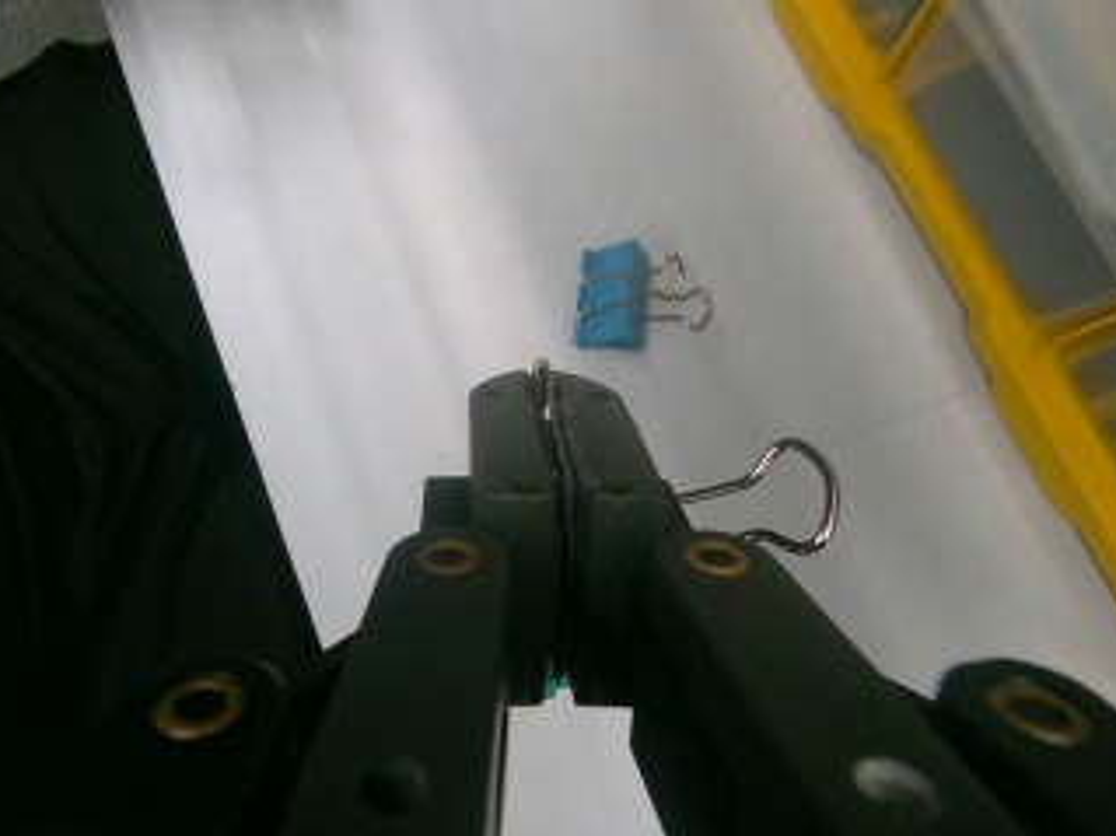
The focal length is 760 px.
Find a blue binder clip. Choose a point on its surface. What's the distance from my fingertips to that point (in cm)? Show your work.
Where the fingertips would meet: at (538, 464), depth: about 11.2 cm
Blue binder clip: at (617, 292), depth: about 31.0 cm
Ahead = object depth - fingertip depth = 31.0 - 11.2 = 19.8 cm
Right of the fingertips: about 4.8 cm
Down from the fingertips: about -5.8 cm
Straight-line distance = sqrt(ahead^2 + right^2 + down^2) = sqrt(19.8^2 + 4.8^2 + (-5.8)^2) = 21.2 cm
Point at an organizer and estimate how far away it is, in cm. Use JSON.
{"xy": [1079, 271], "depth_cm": 24.3}
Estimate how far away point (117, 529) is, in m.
0.384
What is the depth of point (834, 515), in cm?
30.0
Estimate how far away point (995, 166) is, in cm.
25.9
